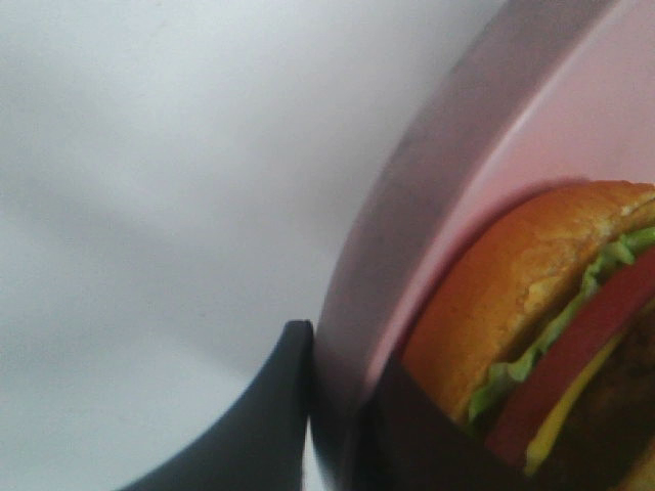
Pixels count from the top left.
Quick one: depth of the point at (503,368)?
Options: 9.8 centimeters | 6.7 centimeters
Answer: 9.8 centimeters
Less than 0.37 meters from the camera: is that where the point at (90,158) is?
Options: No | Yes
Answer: Yes
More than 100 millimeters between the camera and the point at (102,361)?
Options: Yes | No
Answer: Yes
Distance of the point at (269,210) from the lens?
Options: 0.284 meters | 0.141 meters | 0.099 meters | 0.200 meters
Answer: 0.200 meters
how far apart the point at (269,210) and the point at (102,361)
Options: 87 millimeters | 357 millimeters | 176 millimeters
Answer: 87 millimeters
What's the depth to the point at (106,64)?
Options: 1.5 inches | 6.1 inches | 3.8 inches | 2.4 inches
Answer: 6.1 inches
